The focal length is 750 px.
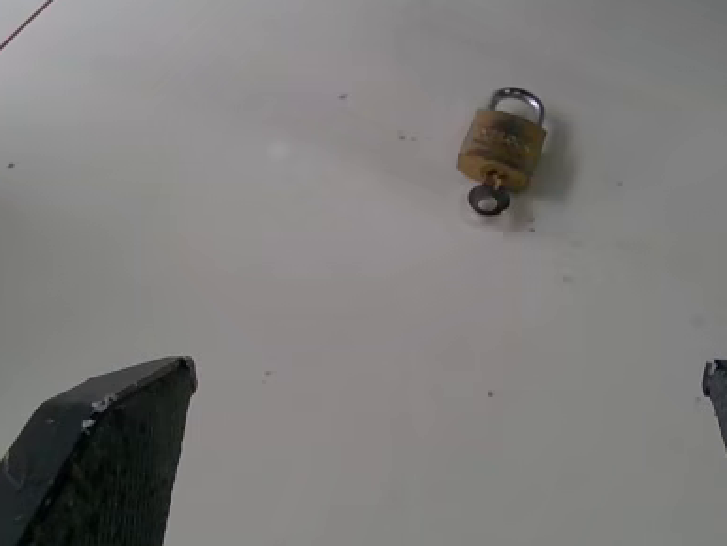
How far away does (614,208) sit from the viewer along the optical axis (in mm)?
239

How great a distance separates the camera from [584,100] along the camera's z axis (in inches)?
10.42

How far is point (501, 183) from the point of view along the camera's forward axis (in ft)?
0.777

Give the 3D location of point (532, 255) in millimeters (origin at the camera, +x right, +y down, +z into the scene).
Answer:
(52, -5, 230)

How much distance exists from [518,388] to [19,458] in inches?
6.06

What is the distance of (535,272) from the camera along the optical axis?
0.742ft

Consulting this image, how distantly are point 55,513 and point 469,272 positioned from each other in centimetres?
17.6

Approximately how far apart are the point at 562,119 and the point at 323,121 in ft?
0.272

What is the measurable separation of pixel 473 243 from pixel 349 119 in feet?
0.217

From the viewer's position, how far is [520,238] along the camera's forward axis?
9.19 inches

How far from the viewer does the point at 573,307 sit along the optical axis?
218 mm

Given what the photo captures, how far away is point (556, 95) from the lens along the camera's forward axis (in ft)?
0.874

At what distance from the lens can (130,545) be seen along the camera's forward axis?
0.251ft

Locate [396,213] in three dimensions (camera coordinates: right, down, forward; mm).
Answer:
(11, -19, 241)

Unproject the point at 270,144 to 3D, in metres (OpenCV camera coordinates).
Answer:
(-0.032, -0.044, 0.258)

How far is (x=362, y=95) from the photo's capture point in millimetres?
268
